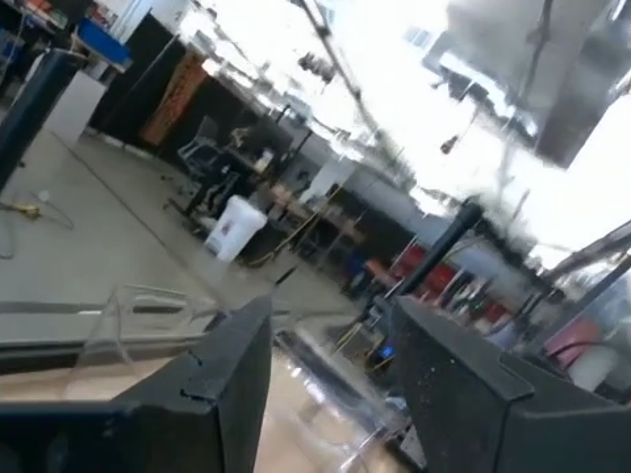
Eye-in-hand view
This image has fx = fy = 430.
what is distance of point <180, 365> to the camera 6.8 centimetres
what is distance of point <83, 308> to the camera 204.4 centimetres
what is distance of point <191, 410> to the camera 5.3 centimetres
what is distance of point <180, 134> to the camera 514.6 centimetres
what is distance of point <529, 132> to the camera 403.5 centimetres
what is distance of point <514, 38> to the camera 341.8 centimetres
